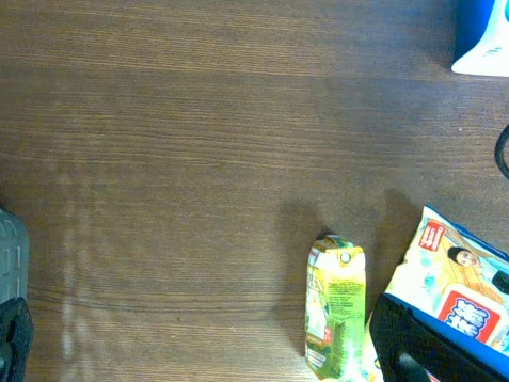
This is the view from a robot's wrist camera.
The white barcode scanner at pixel [499, 27] is located 0.416m from the end effector's fingertips.
